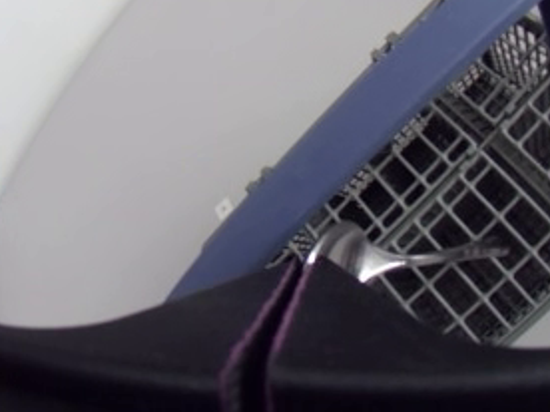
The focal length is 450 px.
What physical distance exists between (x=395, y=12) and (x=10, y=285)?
71.9 centimetres

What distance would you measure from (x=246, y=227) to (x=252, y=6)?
15.14 inches

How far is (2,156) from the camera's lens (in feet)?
2.31

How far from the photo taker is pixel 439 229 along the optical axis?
0.643 feet

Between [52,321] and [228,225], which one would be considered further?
[52,321]

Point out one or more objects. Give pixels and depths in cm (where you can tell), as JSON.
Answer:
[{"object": "cutlery", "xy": [423, 253]}, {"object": "basket", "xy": [503, 186], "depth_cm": 17.8}]

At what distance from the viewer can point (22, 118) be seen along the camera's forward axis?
668mm

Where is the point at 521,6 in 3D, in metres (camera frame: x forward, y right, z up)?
(0.099, 0.066, 0.052)

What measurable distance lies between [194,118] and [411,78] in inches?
15.03

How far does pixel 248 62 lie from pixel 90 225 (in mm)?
293

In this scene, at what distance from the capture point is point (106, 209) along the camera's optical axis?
0.53 m

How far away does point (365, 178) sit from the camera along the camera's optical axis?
21.5 centimetres

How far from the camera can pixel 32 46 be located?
1.896 feet

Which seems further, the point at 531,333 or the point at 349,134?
the point at 531,333

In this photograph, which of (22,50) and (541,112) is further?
(22,50)

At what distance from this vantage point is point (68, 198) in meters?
0.59

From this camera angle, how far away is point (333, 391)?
46 mm

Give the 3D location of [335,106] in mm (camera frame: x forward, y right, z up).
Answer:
(118, 16, 27)
